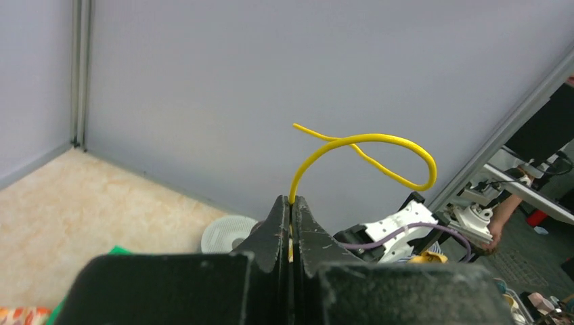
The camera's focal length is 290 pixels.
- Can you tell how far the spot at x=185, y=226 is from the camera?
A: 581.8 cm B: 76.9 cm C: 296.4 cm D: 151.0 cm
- B: 76.9 cm
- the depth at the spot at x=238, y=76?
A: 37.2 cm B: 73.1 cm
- B: 73.1 cm
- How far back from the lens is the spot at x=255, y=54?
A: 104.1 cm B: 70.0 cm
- B: 70.0 cm
